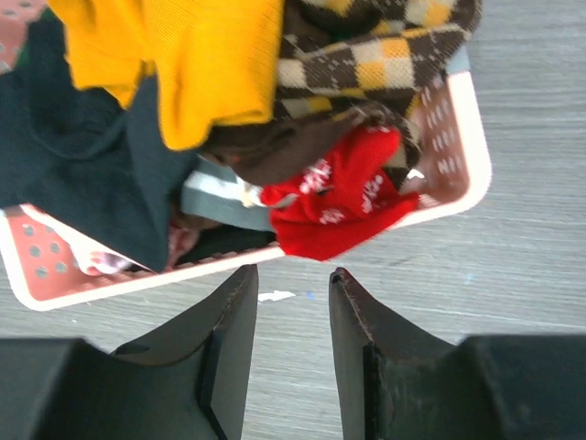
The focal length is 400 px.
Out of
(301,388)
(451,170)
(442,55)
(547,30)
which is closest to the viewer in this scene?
(442,55)

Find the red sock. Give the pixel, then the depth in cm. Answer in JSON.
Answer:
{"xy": [318, 236], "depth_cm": 20.0}

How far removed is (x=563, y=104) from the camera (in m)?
0.250

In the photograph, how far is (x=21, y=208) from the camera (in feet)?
0.870

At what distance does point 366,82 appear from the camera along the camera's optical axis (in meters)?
0.170

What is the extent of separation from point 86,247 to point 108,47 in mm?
121

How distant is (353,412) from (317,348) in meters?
0.229

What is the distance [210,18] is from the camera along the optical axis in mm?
169

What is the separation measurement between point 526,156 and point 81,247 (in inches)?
11.71

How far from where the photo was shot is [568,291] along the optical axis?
0.854ft

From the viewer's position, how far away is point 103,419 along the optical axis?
3.9 centimetres

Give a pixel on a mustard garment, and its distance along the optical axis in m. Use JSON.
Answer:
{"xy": [190, 64], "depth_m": 0.170}

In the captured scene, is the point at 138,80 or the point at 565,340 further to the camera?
the point at 138,80

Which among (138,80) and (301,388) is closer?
(138,80)

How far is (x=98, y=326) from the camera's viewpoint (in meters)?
0.347

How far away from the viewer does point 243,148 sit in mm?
190

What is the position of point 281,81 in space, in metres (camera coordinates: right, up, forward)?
(-0.005, 0.061, 0.175)

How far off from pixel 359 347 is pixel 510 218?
0.234 m

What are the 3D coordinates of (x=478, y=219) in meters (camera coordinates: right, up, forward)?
(0.127, 0.000, 0.269)
